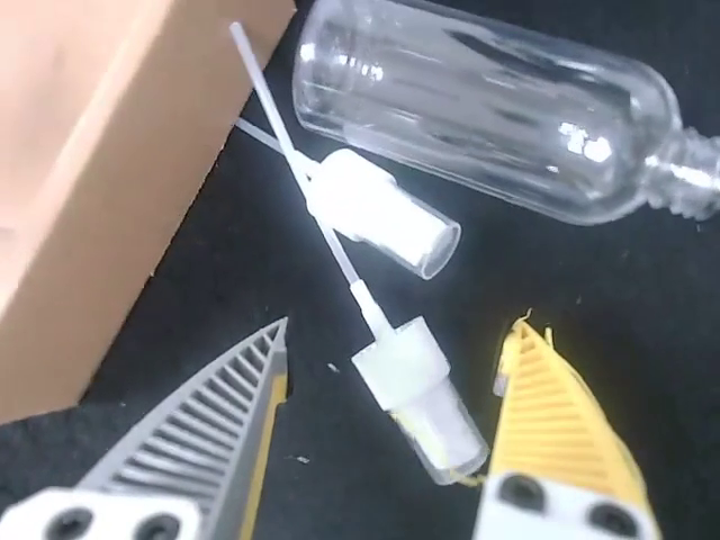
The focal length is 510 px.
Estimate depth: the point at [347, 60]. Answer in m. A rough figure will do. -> 0.15
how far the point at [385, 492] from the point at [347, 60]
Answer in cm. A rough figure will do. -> 13
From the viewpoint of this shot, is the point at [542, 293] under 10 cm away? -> no
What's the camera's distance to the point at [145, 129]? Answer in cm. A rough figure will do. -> 15
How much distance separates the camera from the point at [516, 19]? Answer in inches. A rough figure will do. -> 7
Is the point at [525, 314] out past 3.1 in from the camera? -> yes
